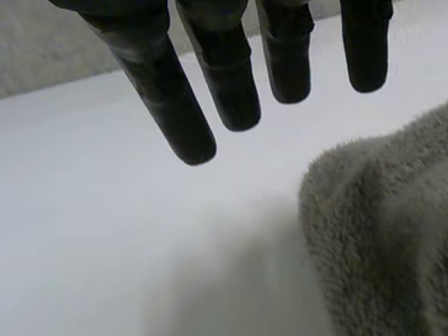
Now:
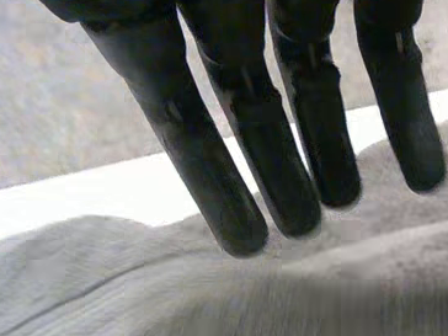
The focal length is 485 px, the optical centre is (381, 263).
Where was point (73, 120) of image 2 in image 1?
[12, 27]
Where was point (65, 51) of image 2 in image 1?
out of view
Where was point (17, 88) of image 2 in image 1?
out of view
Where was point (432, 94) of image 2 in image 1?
out of view
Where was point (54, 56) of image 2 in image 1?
out of view
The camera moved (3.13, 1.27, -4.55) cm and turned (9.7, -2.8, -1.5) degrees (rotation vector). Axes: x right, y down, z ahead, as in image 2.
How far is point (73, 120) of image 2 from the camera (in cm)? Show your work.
Match in image 1: (12, 27)
Lens distortion: too large to triangulate
Depth by eye ≈ 61.9 cm
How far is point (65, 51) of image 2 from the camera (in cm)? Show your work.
Match in image 1: out of view, so can't triangulate
Depth by eye ≈ 58.8 cm
